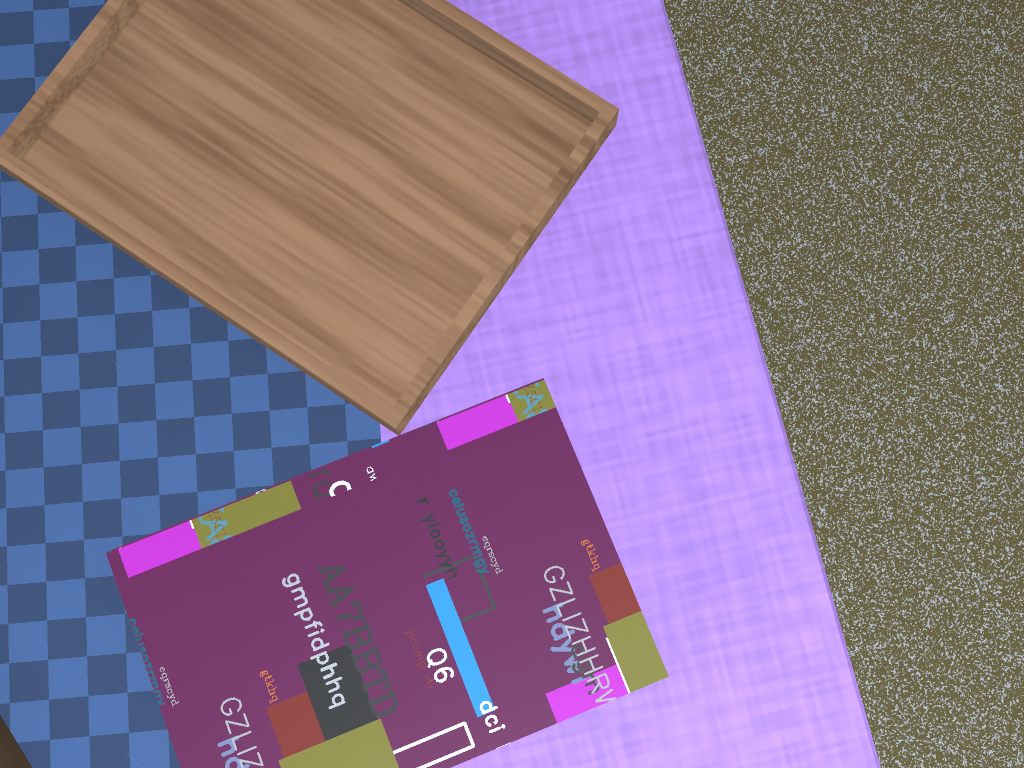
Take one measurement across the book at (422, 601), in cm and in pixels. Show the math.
Physical size ≈ 20.1 cm
Opposite edges: (160, 706), (606, 529)
Size in the image = √((606 - 160)² + (706 - 529)²) = 480 px
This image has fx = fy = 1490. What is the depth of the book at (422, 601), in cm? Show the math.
Distance from the camera = focal length × physical size / size in the image = 1490 × 20.1 / 480 = 62.4 cm
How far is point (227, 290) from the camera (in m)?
0.662
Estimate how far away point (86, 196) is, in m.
0.671
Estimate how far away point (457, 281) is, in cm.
66.3
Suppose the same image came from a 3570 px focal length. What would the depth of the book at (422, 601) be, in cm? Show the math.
Distance from the camera = focal length × physical size / size in the image = 3570 × 20.1 / 480 = 149.5 cm
